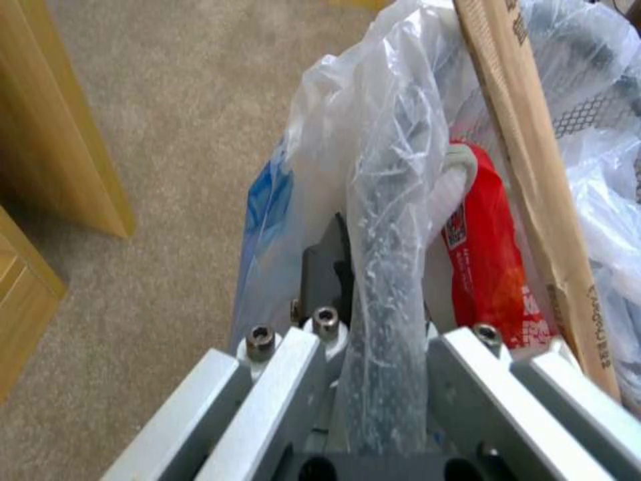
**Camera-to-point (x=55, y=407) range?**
38.4 cm

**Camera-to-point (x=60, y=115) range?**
35.5 cm

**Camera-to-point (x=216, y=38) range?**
74.2 cm

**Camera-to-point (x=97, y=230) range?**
49.4 cm

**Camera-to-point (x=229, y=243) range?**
51.4 cm

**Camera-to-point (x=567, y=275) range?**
11.3 cm

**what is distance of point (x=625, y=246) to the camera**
13.7 cm

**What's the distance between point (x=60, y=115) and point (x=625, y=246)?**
47.9 cm

